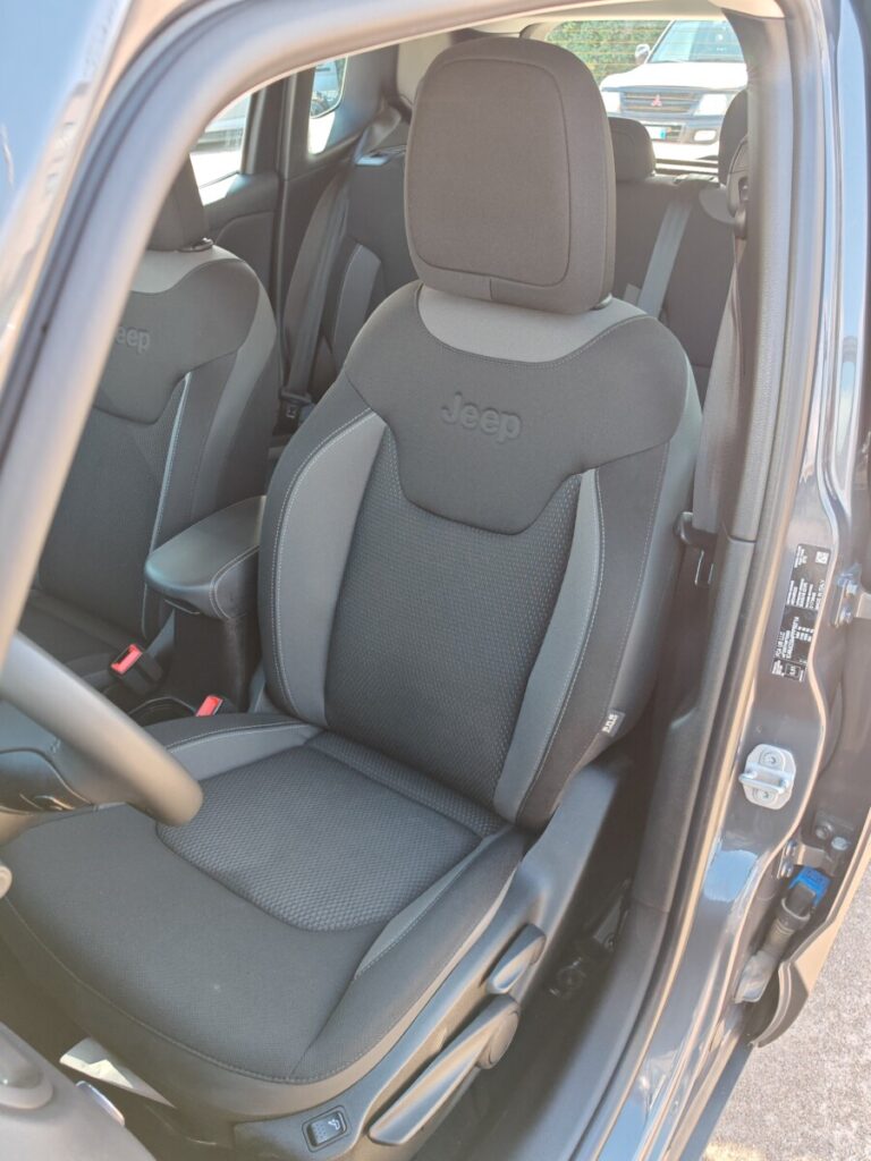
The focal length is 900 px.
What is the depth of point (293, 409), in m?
2.28
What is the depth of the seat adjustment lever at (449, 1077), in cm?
98.5
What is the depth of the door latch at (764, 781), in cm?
107.9
